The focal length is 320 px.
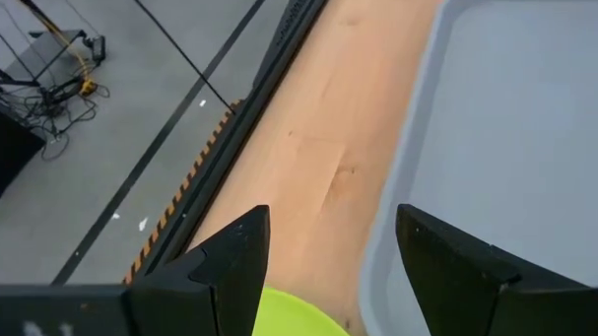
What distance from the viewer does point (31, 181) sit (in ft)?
6.03

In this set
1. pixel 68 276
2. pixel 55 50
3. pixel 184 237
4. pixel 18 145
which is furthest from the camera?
pixel 55 50

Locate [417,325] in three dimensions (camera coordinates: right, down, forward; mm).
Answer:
(88, 117, 233)

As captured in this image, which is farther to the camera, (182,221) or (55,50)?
(55,50)

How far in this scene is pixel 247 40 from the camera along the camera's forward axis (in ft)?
6.66

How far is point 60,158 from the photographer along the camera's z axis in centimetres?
188.0

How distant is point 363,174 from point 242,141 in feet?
0.47

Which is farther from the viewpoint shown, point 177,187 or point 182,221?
point 177,187

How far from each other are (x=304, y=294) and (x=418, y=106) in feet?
0.68

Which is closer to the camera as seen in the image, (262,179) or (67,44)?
(262,179)

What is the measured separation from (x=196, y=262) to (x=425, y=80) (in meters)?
0.33

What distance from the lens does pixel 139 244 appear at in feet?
4.61

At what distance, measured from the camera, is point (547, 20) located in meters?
0.36

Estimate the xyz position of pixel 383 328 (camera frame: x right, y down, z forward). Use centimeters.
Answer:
(6.1, 11.5, 22.6)

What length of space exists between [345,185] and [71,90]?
100.04 inches

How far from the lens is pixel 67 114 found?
209.7cm

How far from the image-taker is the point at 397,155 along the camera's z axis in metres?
0.29

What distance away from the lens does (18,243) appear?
1607mm

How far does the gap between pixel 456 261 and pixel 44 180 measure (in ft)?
7.49

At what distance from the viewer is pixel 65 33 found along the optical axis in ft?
7.95

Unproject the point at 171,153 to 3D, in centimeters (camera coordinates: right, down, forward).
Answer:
(-65.4, -7.6, 165.4)

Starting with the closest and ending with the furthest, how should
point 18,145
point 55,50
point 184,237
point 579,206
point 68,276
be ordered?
point 579,206, point 184,237, point 68,276, point 18,145, point 55,50

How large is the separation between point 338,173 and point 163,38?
7.927 feet
